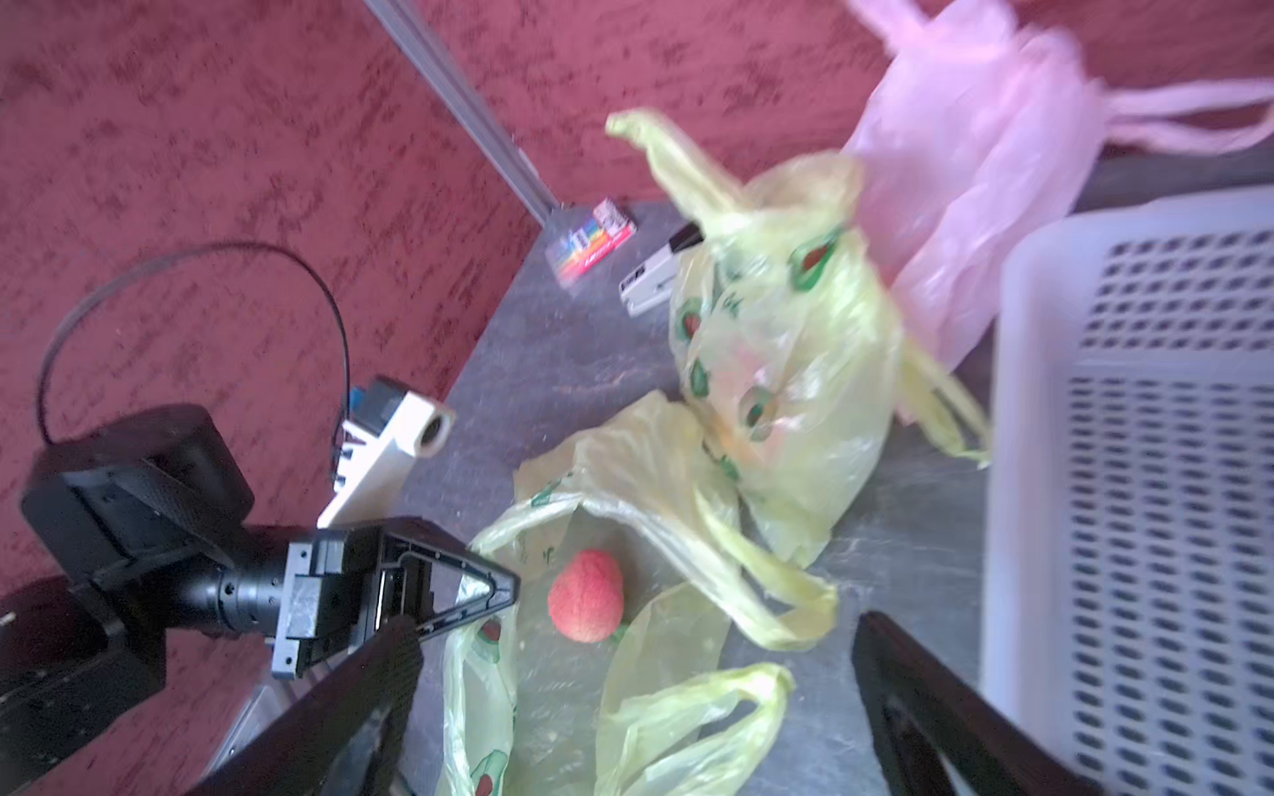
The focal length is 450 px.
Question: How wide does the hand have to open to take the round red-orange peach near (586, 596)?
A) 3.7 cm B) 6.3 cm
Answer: B

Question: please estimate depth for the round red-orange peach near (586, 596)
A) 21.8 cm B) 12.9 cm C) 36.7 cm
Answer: C

